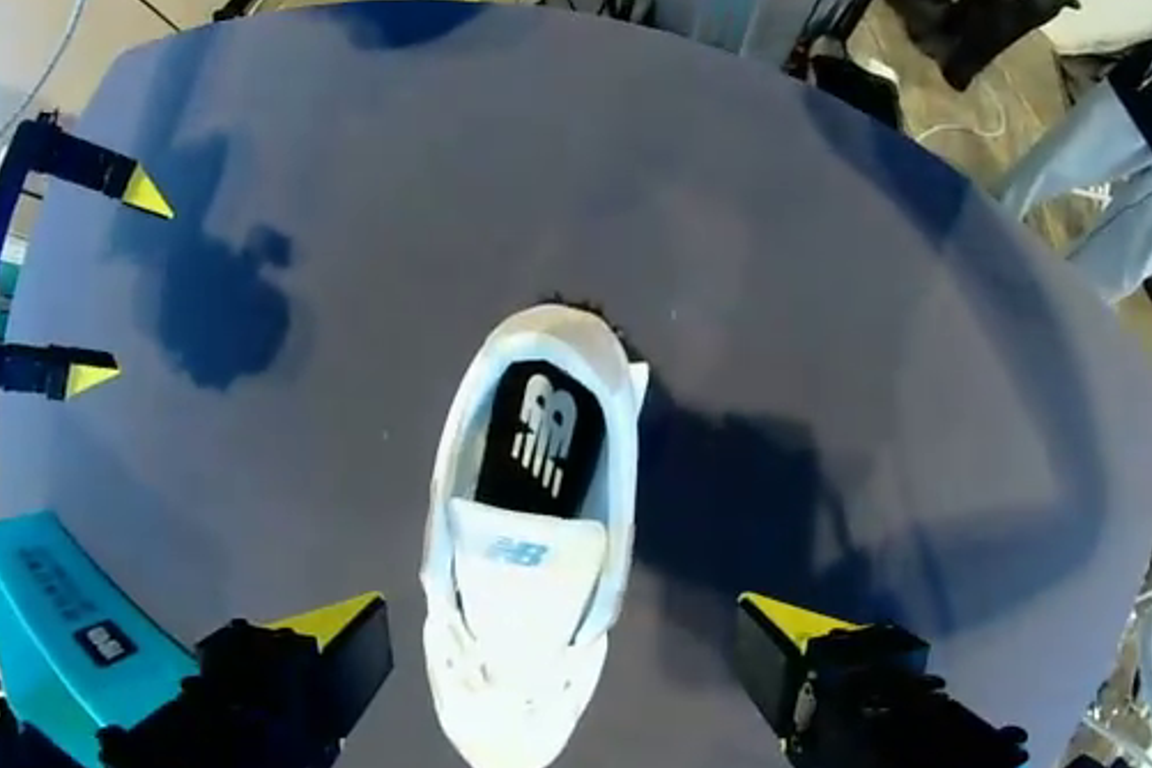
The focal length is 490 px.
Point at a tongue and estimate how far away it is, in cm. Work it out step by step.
Pixel: (525, 566)
Endpoints: (455, 580), (587, 602)
Apparent size = sqrt((587 - 455)^2 + (602 - 580)^2) = 134 px
Real size: about 5.8 cm
Depth = focal length * real size / apparent size = 490 * 5.8 / 134 = 21.2 cm
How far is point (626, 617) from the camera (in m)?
0.292
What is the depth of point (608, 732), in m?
0.293
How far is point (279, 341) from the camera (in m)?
0.310
